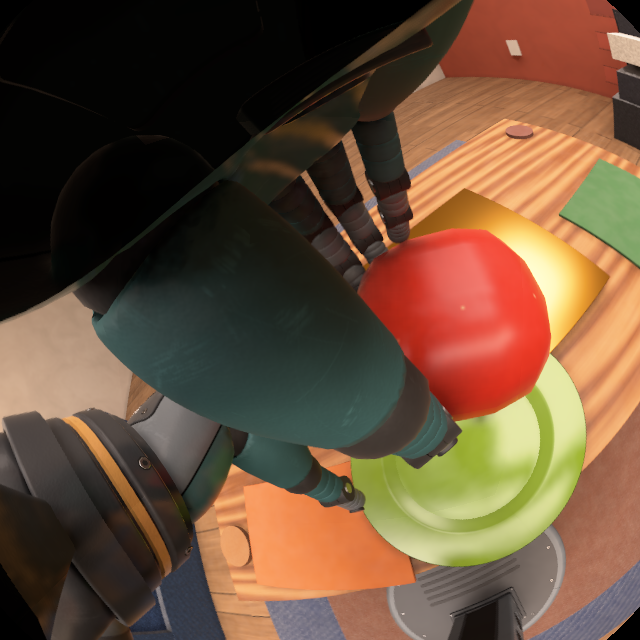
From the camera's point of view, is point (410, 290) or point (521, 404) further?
point (521, 404)

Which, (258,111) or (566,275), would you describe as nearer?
(258,111)

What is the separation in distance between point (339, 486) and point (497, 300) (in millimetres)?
118

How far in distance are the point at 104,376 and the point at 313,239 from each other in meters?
3.698

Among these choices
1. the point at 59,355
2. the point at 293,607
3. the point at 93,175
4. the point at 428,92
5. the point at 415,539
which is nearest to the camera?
the point at 93,175

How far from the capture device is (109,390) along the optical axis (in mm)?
2418

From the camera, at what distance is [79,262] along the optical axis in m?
0.015

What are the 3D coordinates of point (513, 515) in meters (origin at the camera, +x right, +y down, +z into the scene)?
(0.247, 0.249, 0.196)

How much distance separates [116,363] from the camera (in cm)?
275.3

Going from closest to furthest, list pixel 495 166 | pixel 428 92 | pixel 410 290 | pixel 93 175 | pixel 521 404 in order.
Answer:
pixel 93 175
pixel 410 290
pixel 521 404
pixel 495 166
pixel 428 92

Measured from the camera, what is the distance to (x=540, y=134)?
45.0 centimetres

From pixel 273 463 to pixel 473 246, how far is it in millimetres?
113

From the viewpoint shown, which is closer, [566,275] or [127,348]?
[127,348]

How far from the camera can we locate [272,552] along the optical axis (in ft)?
1.131

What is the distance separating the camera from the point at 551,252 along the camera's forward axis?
0.318 m

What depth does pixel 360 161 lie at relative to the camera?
2.063m

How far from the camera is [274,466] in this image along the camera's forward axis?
91mm

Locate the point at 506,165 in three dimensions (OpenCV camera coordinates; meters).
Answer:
(0.507, -0.420, 0.486)

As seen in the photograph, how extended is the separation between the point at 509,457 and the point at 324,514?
0.301m

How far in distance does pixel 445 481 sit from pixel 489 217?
1.631 feet

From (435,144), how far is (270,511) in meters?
2.332

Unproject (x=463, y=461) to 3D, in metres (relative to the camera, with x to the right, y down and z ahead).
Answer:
(0.200, 0.198, 0.286)

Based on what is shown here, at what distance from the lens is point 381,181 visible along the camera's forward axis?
0.272 ft
